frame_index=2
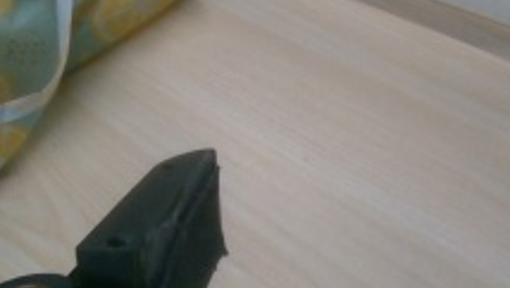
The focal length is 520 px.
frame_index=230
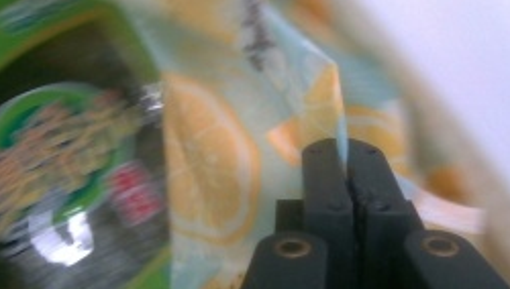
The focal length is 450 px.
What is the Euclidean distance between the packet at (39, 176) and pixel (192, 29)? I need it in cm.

7.2

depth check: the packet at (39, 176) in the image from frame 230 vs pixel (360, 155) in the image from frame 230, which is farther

packet at (39, 176) in the image from frame 230

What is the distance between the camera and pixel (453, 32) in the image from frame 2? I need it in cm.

22.4

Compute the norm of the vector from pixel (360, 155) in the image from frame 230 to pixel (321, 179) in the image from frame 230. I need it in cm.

1.8

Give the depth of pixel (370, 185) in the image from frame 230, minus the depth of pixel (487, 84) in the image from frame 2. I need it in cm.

-11.9

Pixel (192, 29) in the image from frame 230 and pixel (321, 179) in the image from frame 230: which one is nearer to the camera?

pixel (321, 179) in the image from frame 230

